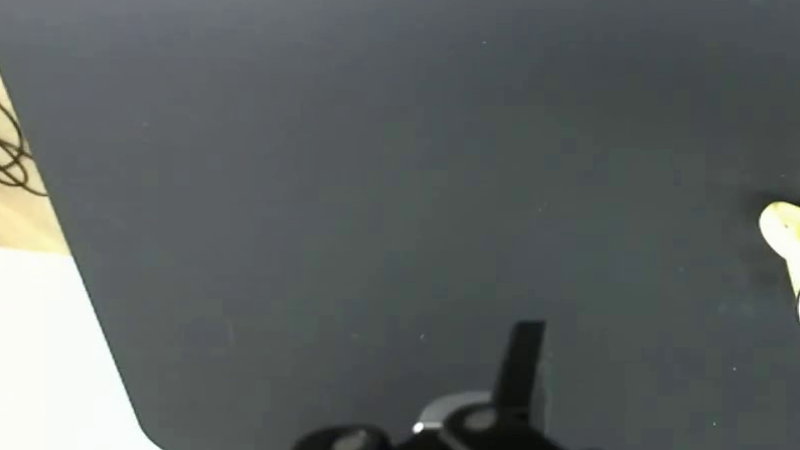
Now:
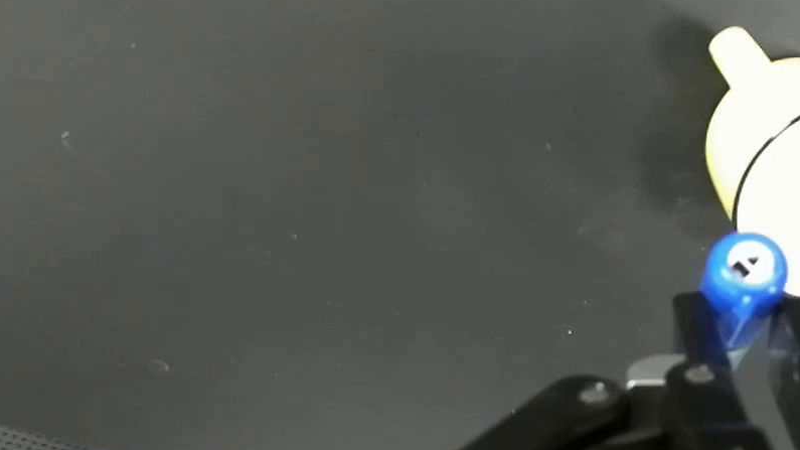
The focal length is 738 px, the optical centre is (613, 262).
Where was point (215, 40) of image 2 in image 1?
[479, 269]
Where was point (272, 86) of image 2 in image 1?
[514, 282]
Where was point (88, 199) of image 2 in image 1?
[439, 363]
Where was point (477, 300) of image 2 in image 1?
[667, 362]
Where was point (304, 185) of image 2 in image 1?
[546, 326]
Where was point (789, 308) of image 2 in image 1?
on the gripper
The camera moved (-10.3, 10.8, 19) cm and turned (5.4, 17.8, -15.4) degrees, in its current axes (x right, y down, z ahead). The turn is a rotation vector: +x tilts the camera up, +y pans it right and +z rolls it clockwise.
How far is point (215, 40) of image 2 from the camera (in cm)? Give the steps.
Same point in image 1: (479, 269)
Lens distortion: small
Without the rotation = (479, 269) rotated by (-5.4, -17.8, 15.4) degrees = (215, 270)
Parallax in y = 270 - 40 = 230 px
Pixels from centre = 270 - 262 = 8 px
Depth = (focal length * move down - pixels from centre * move ahead) / parallax = (738 * 10.8 - 8 * 19) / 230 = (7970.4 - 152) / 230 = 7818.4 / 230 = 34.0 cm
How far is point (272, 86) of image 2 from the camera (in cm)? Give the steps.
Same point in image 1: (514, 282)
Lens distortion: small
Without the rotation = (514, 282) rotated by (-5.4, -17.8, 15.4) degrees = (251, 294)
Parallax in y = 294 - 86 = 208 px
Pixels from centre = 294 - 262 = 32 px
Depth = (focal length * move down - pixels from centre * move ahead) / parallax = (738 * 10.8 - 32 * 19) / 208 = (7970.4 - 608) / 208 = 7362.4 / 208 = 35.4 cm
